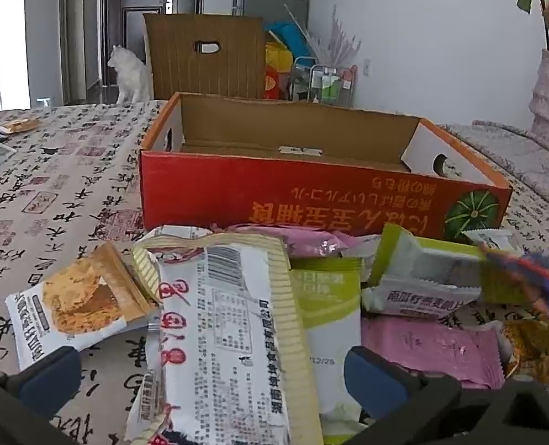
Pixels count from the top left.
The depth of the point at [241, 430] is 0.15m.
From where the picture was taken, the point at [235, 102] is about 0.50m away.
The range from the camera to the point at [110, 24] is 4.10m.
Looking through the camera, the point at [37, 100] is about 2.49m away.
